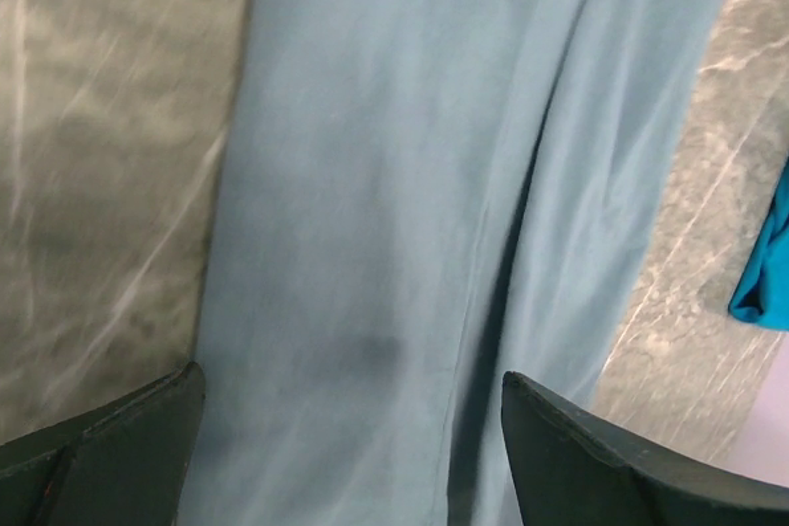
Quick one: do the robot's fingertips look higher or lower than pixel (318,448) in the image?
higher
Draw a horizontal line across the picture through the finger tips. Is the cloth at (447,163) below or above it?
above
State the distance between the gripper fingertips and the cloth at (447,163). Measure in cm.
9.1
